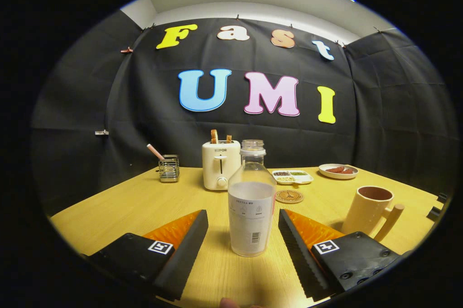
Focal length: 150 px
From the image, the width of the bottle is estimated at 5.6 cm.
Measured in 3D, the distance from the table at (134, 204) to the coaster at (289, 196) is 45.4 cm.
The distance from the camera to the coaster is 40.8 cm.
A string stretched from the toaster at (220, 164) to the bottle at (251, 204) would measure 28.2 cm.
